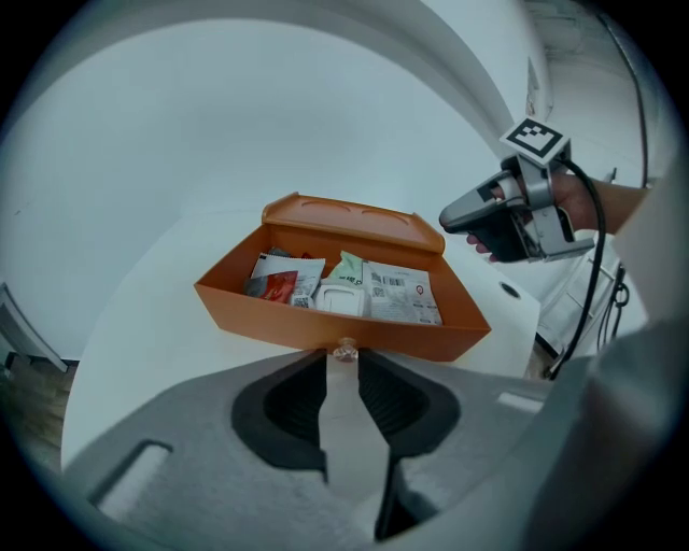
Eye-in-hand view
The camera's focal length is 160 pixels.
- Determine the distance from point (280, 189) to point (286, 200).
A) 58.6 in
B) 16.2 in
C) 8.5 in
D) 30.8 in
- C
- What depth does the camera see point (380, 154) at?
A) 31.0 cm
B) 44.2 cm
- B
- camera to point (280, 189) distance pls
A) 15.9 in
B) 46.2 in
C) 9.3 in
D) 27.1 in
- A
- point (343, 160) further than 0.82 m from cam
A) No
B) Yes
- A
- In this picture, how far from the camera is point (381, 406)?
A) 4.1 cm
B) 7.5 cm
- B
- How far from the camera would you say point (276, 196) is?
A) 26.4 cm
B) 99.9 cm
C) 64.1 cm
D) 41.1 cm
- D
